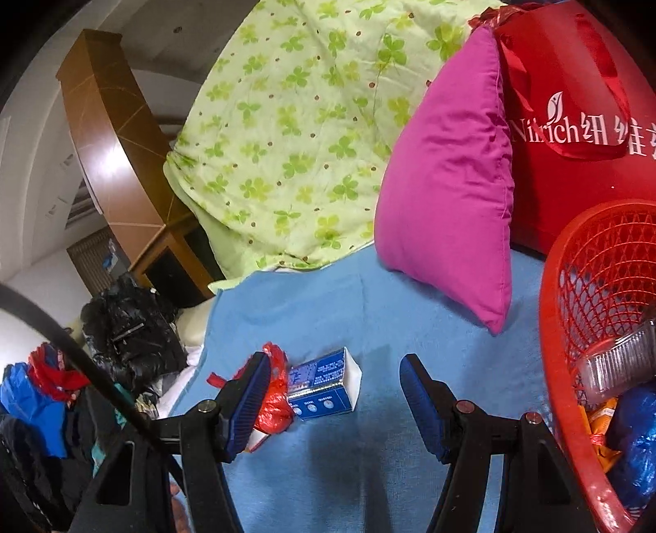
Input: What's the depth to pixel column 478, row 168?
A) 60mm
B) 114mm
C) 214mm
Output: C)
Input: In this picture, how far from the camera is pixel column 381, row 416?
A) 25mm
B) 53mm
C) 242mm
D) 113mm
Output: C)
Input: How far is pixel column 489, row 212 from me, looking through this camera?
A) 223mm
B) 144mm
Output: A)
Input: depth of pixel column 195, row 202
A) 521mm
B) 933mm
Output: B)
